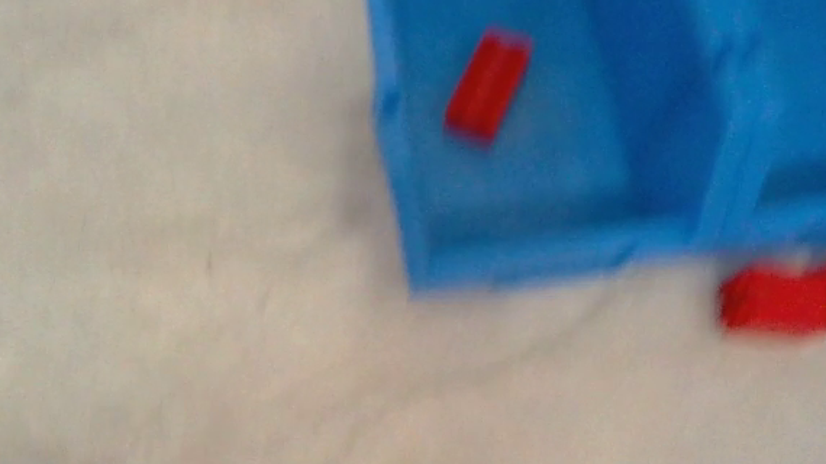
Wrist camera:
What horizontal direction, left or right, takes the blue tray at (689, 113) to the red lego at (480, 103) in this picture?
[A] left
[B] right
A
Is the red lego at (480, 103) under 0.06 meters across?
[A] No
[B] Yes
B
